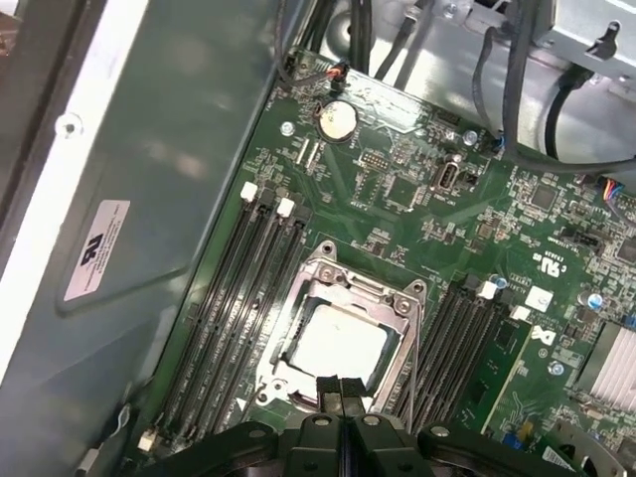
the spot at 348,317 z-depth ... 0.22 meters
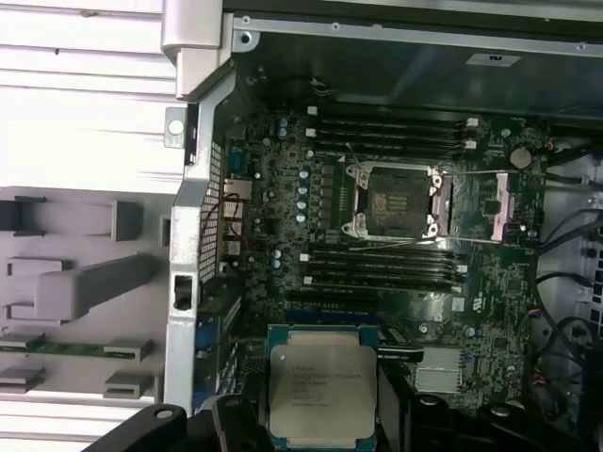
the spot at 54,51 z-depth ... 0.37 meters
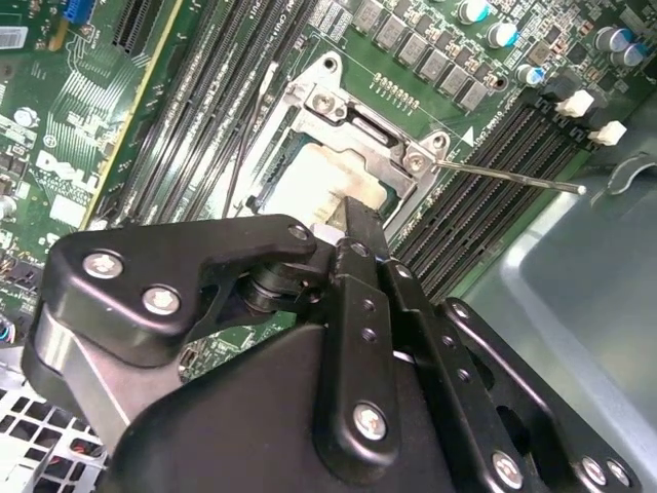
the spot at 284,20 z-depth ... 0.15 meters
